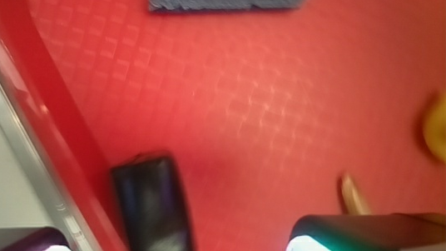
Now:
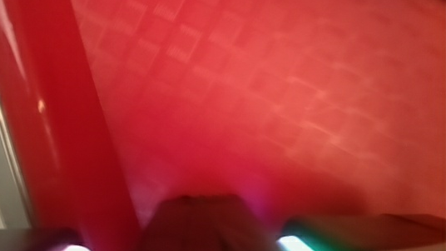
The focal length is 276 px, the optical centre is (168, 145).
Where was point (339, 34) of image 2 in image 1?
[204, 49]
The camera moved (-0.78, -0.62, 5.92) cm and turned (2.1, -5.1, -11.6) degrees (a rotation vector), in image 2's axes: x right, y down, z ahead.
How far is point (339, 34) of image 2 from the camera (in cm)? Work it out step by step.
In image 1: (204, 49)
Lens distortion: too large to triangulate
Depth ≈ 6.8 cm
